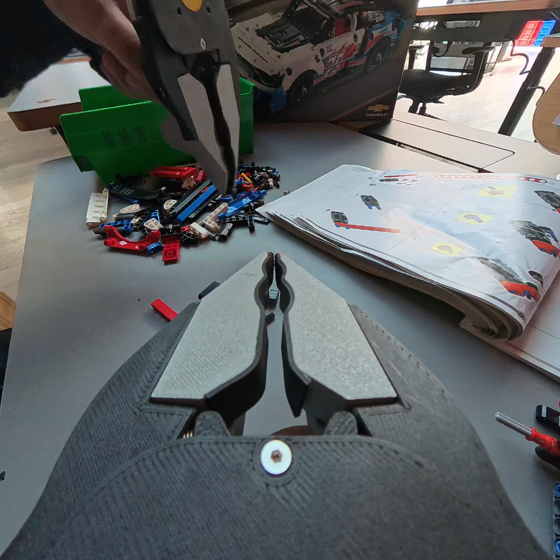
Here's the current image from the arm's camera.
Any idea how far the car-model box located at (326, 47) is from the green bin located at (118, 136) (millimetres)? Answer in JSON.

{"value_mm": 424}

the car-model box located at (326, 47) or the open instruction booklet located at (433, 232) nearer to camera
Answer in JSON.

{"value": "open instruction booklet"}

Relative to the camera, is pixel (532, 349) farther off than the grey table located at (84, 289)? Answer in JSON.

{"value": false}

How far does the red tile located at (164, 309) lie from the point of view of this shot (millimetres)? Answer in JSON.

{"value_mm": 224}

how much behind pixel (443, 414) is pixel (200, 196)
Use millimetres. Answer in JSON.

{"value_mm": 288}

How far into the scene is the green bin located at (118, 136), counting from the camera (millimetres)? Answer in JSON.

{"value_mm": 379}

